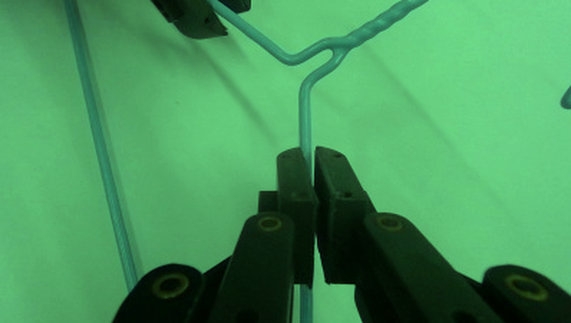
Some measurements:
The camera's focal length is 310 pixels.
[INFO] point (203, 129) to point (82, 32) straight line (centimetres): 9.3
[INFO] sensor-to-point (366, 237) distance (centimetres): 6.8
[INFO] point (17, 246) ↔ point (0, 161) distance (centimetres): 4.3
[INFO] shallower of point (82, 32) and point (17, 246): point (17, 246)
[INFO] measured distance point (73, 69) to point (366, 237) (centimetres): 17.6
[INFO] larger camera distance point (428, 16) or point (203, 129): point (428, 16)
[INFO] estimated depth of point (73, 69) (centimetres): 16.5
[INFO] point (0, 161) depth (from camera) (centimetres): 14.7
